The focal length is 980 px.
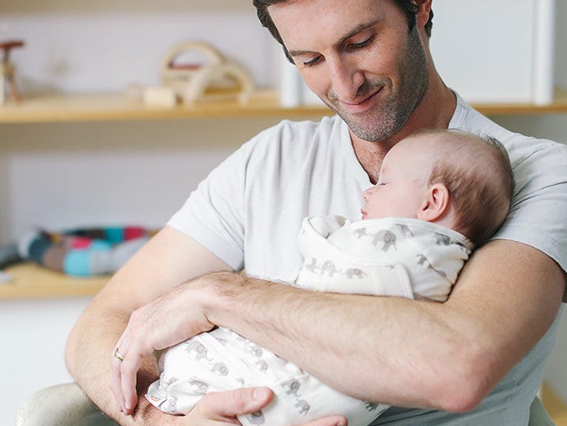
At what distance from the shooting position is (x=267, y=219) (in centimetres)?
162

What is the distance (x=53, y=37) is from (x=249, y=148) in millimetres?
1320

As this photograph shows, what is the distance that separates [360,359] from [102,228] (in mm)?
1826

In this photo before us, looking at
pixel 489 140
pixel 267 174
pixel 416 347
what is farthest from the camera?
pixel 267 174

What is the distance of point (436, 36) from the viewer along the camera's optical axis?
2524 mm

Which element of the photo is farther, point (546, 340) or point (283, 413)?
point (546, 340)

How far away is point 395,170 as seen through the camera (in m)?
1.32

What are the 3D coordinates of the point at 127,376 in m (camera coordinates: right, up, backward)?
(-0.22, -0.23, -1.40)

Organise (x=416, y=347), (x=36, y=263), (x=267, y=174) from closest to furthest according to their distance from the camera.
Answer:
(x=416, y=347) → (x=267, y=174) → (x=36, y=263)

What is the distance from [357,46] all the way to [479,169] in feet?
1.04

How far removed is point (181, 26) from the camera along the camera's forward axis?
9.26 ft

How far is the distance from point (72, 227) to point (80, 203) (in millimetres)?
78

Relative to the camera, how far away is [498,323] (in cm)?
114

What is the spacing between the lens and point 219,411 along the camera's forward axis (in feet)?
4.09

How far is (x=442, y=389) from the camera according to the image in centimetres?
110

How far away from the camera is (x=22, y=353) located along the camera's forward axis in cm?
272

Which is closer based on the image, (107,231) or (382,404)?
(382,404)

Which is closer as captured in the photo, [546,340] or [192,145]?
[546,340]

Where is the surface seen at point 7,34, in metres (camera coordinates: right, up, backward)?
(-0.79, 0.51, -2.79)

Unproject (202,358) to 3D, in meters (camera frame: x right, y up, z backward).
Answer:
(-0.11, -0.19, -1.29)

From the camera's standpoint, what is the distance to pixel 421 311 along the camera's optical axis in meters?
1.14

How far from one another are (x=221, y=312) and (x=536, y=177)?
482mm

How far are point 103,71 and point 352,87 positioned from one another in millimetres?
1515
